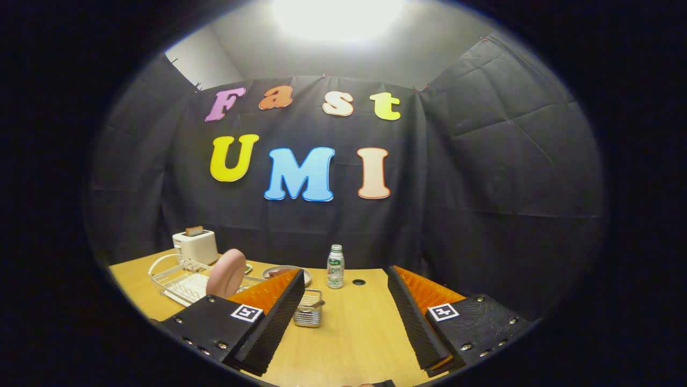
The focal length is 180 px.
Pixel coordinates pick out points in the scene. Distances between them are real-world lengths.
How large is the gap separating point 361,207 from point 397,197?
0.199 meters

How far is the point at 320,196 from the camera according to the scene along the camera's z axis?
855mm

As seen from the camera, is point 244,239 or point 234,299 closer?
point 234,299

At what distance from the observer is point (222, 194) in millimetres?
784

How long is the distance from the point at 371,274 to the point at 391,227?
0.971ft

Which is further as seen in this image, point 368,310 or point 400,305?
point 368,310

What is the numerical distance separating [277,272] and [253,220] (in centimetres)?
35.0

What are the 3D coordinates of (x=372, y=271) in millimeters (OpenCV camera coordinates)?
(110, 398, 790)

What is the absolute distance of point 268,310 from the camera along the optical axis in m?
0.074

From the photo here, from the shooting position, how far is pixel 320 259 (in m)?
0.833

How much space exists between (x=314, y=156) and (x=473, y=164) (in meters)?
0.754

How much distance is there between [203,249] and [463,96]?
4.771 ft

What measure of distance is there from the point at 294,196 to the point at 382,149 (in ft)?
1.788

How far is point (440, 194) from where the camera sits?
78.9 centimetres

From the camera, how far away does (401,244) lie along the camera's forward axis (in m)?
0.895

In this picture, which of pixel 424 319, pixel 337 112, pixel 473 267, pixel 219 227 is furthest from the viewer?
pixel 337 112

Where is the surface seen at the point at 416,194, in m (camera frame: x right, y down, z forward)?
(0.360, -0.038, 0.895)

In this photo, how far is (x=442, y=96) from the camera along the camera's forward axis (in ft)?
2.373

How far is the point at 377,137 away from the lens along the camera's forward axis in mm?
912

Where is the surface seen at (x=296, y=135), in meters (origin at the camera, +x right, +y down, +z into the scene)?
(-0.291, -0.403, 0.867)

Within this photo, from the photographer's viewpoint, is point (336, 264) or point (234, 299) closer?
point (234, 299)

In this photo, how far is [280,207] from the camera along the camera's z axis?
2.733 feet

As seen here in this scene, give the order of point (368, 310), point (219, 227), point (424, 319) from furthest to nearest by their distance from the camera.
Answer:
point (219, 227)
point (368, 310)
point (424, 319)
